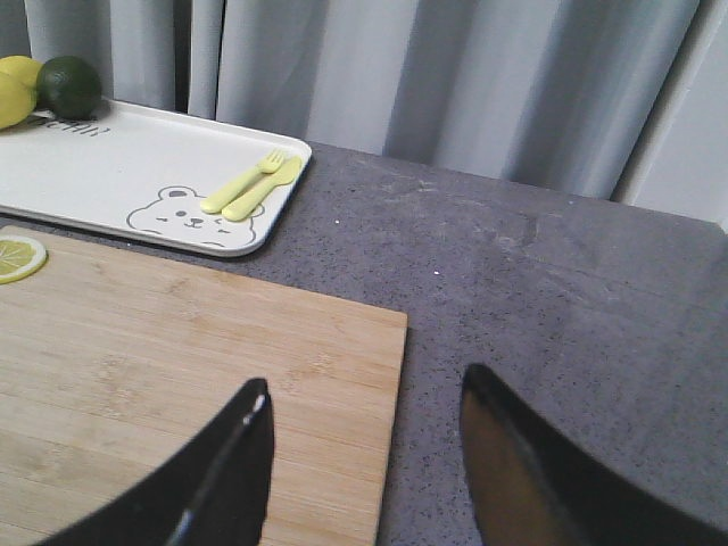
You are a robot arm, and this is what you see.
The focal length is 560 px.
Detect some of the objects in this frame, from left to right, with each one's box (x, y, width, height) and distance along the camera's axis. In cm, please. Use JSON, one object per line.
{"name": "wooden cutting board", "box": [0, 228, 406, 318], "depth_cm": 35.3}
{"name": "white tray", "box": [0, 101, 312, 156], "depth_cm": 57.6}
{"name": "yellow lemon", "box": [0, 56, 42, 33], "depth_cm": 62.4}
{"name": "grey curtain", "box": [0, 0, 698, 198], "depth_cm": 70.2}
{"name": "yellow spoon", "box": [222, 156, 79, 65], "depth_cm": 54.1}

